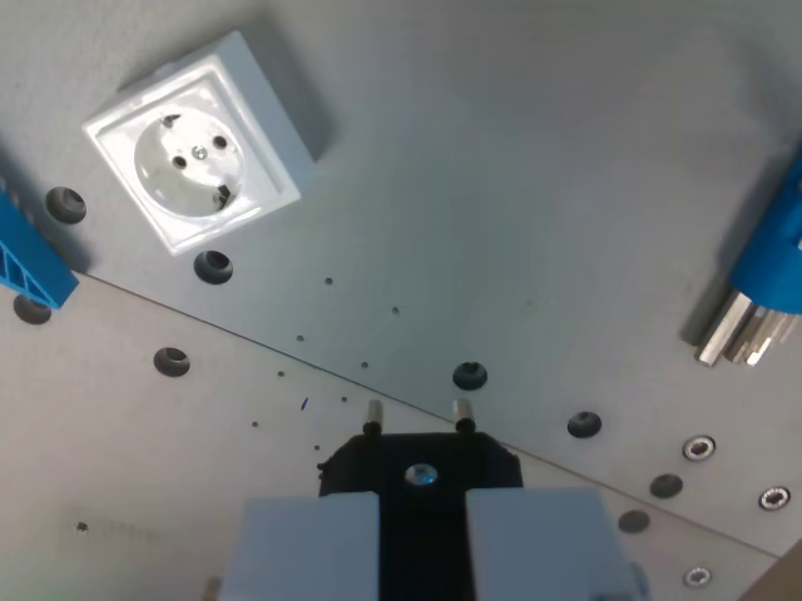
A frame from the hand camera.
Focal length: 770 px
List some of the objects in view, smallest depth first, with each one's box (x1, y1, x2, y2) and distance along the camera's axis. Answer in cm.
white power socket: [84, 31, 313, 254], 30.4 cm
blue plastic part: [0, 192, 79, 309], 33.3 cm
blue plastic part: [731, 153, 802, 314], 34.5 cm

